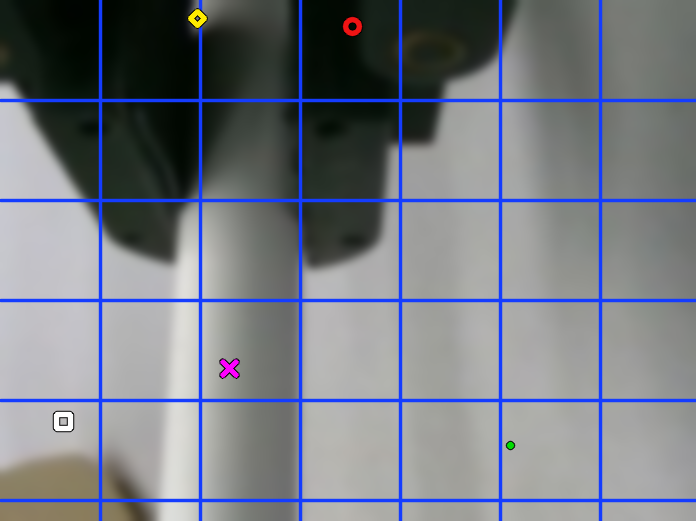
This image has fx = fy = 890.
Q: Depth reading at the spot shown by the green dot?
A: 13.6 cm.
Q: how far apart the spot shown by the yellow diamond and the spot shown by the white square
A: 24.2 cm.
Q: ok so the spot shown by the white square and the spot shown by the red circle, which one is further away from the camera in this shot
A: The spot shown by the white square.
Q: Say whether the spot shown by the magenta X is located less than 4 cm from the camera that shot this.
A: Nope.
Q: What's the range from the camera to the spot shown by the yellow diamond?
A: 9.6 cm.
